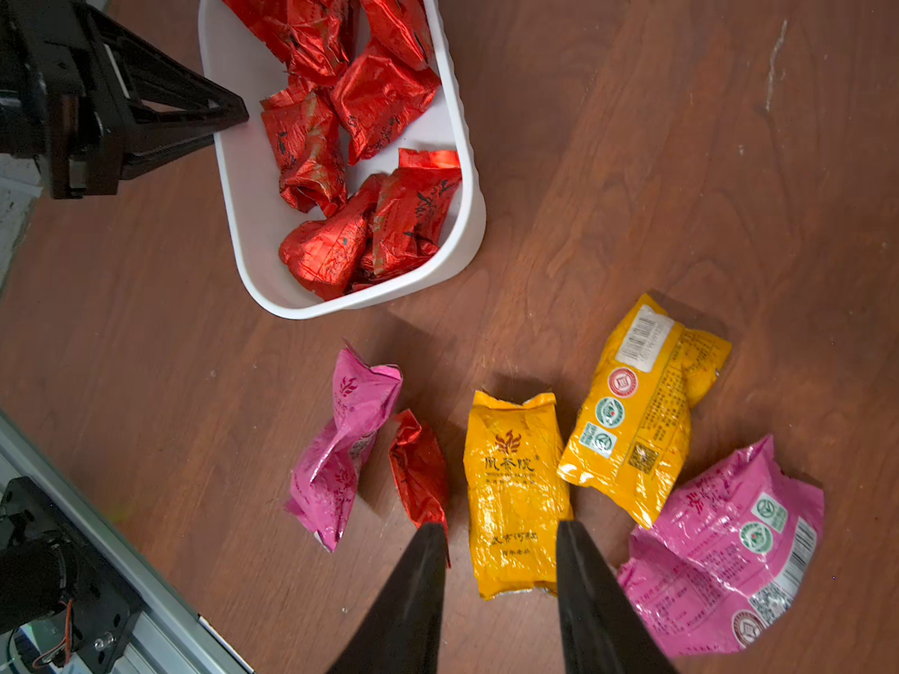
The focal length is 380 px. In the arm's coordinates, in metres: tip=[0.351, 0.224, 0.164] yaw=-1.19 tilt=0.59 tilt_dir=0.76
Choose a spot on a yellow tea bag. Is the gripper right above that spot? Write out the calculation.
Yellow tea bag: pixel (661, 361)
Going straight down, the gripper lands at: (559, 447)
Gap right in the image ~ 0.054 m
Gap up in the image ~ 0.046 m
Image right, in the arm's axes = (cos(yaw), sin(yaw)) = (cos(-1.19), sin(-1.19)) = (0.372, -0.928)
Image up, in the arm's axes = (-sin(yaw), cos(yaw)) = (0.928, 0.372)
Move = gap right * image right + gap up * image up = 0.054 * (0.372, -0.928) + 0.046 * (0.928, 0.372) = (0.063, -0.033) m
Goal = tip + move = (0.351, 0.224) + (0.063, -0.033) = (0.414, 0.191) m
Length of the move = sqrt(0.063**2 + (-0.033)**2) = 0.071 m
Lined up (within 0.02 m)? 0.071 >= 0.02, so no
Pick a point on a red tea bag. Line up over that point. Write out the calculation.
Red tea bag: pixel (384, 94)
Going straight down, the gripper lands at: (559, 447)
Gap right in the image ~ -0.123 m
Gap up in the image ~ 0.222 m
Image right, in the arm's axes = (cos(yaw), sin(yaw)) = (cos(-1.19), sin(-1.19)) = (0.372, -0.928)
Image up, in the arm's axes = (-sin(yaw), cos(yaw)) = (0.928, 0.372)
Move = gap right * image right + gap up * image up = -0.123 * (0.372, -0.928) + 0.222 * (0.928, 0.372) = (0.160, 0.197) m
Goal = tip + move = (0.351, 0.224) + (0.160, 0.197) = (0.511, 0.421) m
Length of the move = sqrt(0.160**2 + 0.197**2) = 0.254 m
Already lined up (within 0.02 m)? 0.254 >= 0.02, so no
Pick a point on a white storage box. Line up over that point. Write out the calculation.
White storage box: pixel (241, 64)
Going straight down, the gripper lands at: (559, 447)
Gap right in the image ~ -0.235 m
Gap up in the image ~ 0.252 m
Image right, in the arm's axes = (cos(yaw), sin(yaw)) = (cos(-1.19), sin(-1.19)) = (0.372, -0.928)
Image up, in the arm's axes = (-sin(yaw), cos(yaw)) = (0.928, 0.372)
Move = gap right * image right + gap up * image up = -0.235 * (0.372, -0.928) + 0.252 * (0.928, 0.372) = (0.146, 0.312) m
Goal = tip + move = (0.351, 0.224) + (0.146, 0.312) = (0.497, 0.536) m
Length of the move = sqrt(0.146**2 + 0.312**2) = 0.344 m
Already lined up (within 0.02 m)? 0.344 >= 0.02, so no
